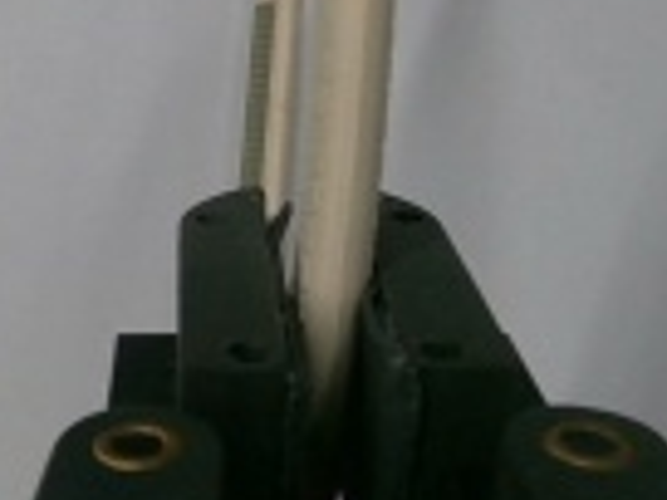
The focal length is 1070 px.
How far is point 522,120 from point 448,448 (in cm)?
13.3

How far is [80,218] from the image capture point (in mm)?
225

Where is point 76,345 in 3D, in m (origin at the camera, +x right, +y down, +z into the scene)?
(-0.053, 0.019, 0.212)

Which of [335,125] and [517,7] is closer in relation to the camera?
[335,125]

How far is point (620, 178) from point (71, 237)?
11.1 cm

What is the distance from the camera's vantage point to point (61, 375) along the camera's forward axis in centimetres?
21.0

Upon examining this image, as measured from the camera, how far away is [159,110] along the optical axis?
0.760 ft

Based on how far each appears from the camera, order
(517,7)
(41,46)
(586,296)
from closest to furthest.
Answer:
(586,296) < (517,7) < (41,46)

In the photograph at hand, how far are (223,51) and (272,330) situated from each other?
0.522 feet

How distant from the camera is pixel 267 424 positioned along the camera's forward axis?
7.9 cm

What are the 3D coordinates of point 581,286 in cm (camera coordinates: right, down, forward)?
(4.1, 0.6, 18.9)

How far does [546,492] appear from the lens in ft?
0.228

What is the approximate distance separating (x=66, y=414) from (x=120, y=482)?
14.6 centimetres

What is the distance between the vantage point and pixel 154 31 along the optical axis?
242 mm

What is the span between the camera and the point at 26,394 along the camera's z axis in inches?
8.29

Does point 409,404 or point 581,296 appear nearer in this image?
point 409,404

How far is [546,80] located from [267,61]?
5.6cm

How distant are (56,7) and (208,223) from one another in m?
0.170

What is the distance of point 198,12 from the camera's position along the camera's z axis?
240mm

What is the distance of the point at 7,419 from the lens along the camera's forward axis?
0.686 ft

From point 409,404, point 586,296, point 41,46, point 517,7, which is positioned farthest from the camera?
point 41,46

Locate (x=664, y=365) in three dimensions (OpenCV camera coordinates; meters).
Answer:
(0.052, 0.018, 0.179)

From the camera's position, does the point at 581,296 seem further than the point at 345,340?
Yes
